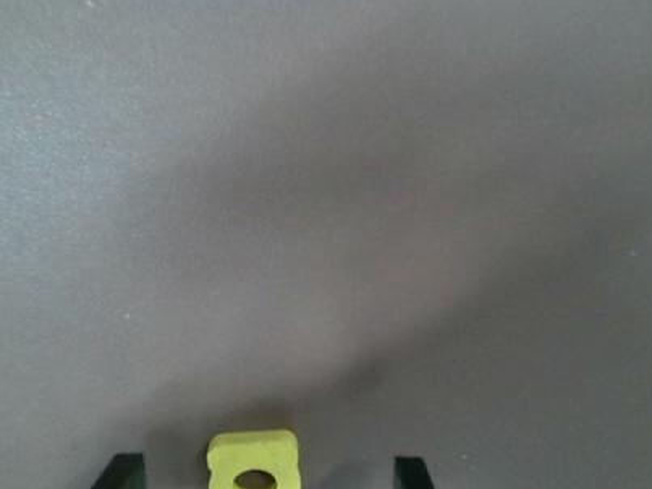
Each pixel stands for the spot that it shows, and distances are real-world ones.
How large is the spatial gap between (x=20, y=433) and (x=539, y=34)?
172 mm

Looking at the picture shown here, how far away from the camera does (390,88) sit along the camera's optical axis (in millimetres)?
159

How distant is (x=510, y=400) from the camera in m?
0.17

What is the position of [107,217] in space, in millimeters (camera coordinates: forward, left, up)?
(159, 56, 7)

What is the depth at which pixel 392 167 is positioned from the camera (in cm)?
16.2

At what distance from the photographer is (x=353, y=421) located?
17.2cm

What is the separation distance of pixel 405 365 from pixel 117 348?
0.08 m

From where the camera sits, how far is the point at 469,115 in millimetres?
162

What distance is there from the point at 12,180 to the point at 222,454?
88 millimetres

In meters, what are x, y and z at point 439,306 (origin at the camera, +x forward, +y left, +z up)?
(0.169, -0.030, -0.017)

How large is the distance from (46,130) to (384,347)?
103 mm

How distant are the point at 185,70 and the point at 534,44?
8.8cm

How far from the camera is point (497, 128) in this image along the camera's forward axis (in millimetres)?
163

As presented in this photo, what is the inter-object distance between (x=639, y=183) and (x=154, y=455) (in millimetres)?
150

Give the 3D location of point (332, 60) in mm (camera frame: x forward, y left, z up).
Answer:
(157, -2, 46)

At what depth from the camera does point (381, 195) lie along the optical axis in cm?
16.3

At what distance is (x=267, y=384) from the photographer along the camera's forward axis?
6.64 inches

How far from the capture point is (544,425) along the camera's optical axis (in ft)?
0.58
